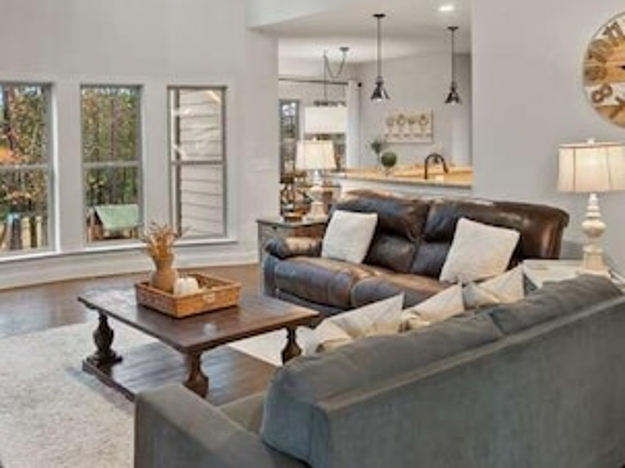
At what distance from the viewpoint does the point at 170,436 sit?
2282mm

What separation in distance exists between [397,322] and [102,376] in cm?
243

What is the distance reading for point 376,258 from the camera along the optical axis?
556 cm

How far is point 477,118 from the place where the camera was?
544 centimetres

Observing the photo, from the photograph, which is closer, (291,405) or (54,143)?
(291,405)

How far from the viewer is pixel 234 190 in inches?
319

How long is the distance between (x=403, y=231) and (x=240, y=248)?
310cm

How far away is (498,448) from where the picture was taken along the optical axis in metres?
2.38

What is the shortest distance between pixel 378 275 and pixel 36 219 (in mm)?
4049

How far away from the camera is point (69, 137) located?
23.6 ft

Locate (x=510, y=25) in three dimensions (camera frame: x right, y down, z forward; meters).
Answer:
(1.52, -1.60, 5.11)

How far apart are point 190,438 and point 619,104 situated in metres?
3.74

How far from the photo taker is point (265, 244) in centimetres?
663

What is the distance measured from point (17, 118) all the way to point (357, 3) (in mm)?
3644

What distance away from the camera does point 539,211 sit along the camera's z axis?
4743 millimetres

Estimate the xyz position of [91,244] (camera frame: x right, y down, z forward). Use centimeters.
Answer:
(-238, 8, 755)

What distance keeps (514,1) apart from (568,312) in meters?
3.19

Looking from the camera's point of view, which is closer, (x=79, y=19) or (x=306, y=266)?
(x=306, y=266)

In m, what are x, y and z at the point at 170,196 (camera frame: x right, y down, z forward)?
(-1.62, -0.45, 7.89)

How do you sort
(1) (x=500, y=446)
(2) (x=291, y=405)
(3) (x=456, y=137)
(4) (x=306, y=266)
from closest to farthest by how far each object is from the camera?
1. (2) (x=291, y=405)
2. (1) (x=500, y=446)
3. (4) (x=306, y=266)
4. (3) (x=456, y=137)

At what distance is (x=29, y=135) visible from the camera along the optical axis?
710 centimetres

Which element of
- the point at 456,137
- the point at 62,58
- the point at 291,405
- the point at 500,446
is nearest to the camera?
the point at 291,405

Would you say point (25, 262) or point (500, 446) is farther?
point (25, 262)
